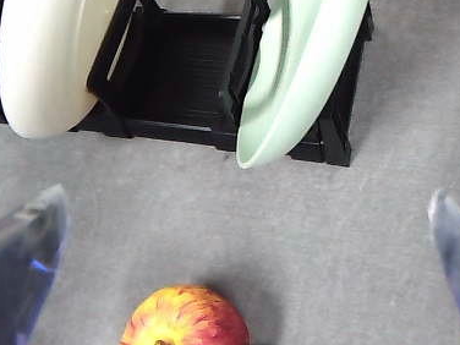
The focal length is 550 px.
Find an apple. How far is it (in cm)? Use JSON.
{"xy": [181, 334], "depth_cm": 30.2}
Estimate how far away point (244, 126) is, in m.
0.391
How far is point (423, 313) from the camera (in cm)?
33.1
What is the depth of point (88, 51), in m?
0.374
